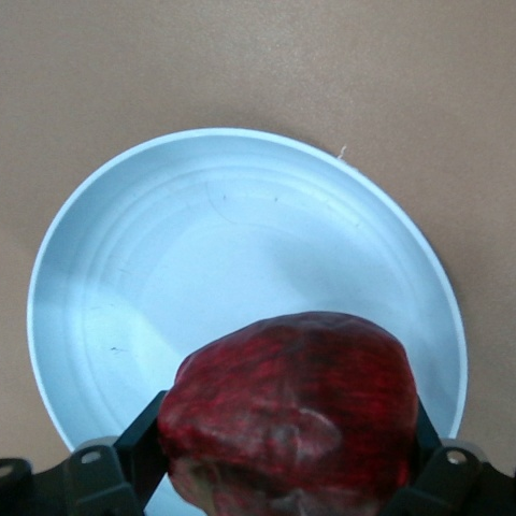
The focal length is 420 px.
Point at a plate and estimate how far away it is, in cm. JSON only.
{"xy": [209, 231], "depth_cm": 19.2}
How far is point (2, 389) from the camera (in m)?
0.239
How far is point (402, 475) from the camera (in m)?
0.111
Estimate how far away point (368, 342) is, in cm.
12.3
